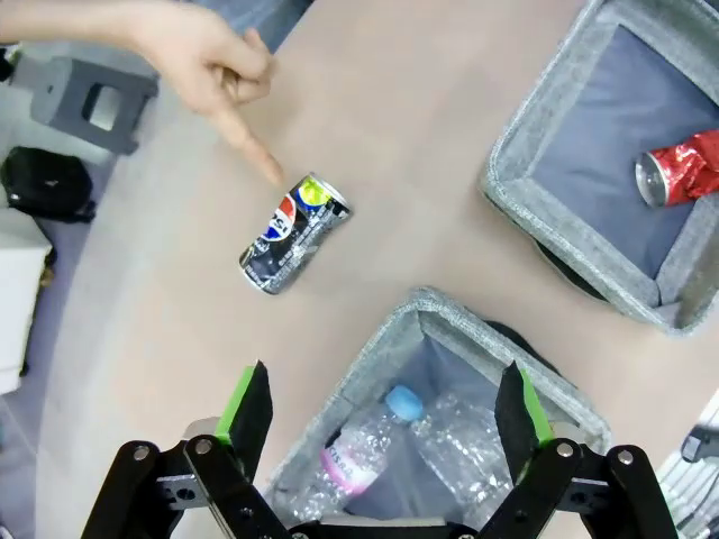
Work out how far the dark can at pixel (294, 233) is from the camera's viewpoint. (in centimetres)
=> 36.3 centimetres.
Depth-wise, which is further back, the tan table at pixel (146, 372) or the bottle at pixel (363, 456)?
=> The tan table.
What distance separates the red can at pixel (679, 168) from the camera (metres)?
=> 0.295 metres.
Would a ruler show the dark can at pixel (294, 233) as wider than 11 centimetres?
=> No.
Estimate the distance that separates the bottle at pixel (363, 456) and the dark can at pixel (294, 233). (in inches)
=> 8.8 inches.
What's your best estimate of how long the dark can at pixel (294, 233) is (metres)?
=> 0.116 metres.
